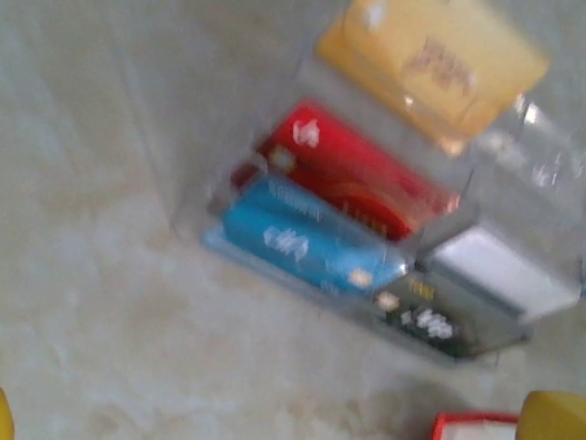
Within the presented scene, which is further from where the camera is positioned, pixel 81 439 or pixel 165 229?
pixel 165 229

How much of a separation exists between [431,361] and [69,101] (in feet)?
0.810

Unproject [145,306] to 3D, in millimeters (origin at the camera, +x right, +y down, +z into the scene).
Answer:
(-66, 39, 226)

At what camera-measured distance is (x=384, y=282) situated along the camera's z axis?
0.825 ft

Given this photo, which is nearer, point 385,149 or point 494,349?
point 385,149

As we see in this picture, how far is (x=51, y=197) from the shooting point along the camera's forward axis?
0.211 m

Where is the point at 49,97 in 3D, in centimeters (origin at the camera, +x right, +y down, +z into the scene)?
(-10.6, -5.3, 21.6)

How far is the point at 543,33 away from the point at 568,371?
0.267 metres

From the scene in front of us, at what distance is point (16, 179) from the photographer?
0.670ft

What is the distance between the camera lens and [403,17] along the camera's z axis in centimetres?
20.1

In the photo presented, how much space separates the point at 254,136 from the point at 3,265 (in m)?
0.115

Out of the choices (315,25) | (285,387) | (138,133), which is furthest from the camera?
(315,25)

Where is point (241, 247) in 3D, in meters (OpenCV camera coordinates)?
(-0.024, 0.013, 0.239)

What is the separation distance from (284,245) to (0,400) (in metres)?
0.159

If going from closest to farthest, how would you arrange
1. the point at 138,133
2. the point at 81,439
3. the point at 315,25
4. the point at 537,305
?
1. the point at 81,439
2. the point at 138,133
3. the point at 537,305
4. the point at 315,25

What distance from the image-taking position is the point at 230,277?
0.250 metres

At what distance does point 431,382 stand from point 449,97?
0.174 m

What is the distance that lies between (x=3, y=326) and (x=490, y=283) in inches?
9.04

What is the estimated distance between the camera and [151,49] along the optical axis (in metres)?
0.244

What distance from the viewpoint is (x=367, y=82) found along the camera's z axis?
0.216 m

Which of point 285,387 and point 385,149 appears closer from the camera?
point 385,149

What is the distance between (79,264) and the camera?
8.38 inches

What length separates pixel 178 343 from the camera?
0.231m
